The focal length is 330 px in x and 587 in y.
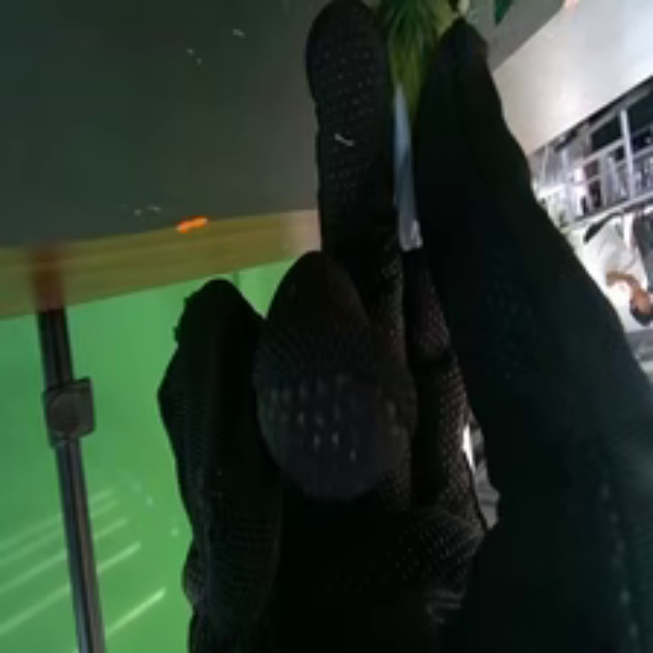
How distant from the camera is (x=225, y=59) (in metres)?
0.133

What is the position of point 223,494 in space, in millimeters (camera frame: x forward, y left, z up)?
(69, 23, -20)

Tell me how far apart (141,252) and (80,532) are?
168mm

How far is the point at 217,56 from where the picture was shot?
13.0 cm

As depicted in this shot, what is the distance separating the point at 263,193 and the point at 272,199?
0.049ft

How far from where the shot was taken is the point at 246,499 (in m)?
0.070

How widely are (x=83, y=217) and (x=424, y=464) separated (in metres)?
0.199

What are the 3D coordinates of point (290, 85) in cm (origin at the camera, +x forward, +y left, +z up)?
(16.0, 1.9, 6.5)

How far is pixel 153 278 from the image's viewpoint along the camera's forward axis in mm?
313

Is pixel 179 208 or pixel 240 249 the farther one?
pixel 240 249

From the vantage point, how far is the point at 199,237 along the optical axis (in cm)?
27.0

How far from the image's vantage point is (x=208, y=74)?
136mm

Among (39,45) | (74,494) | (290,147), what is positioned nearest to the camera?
(39,45)

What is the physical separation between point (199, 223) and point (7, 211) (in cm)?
10.7

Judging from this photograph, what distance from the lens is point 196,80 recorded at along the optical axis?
0.443ft

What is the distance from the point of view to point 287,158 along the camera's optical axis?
218mm

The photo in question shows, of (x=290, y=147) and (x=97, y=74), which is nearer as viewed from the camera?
(x=97, y=74)

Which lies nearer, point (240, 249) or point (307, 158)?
point (307, 158)

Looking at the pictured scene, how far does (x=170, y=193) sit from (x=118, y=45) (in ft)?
0.305

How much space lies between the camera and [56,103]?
11.9 cm

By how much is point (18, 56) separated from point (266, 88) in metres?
0.087

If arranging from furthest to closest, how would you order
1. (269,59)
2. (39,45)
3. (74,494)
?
(74,494)
(269,59)
(39,45)

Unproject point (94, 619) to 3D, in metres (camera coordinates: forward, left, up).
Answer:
(0.298, 0.215, -0.152)
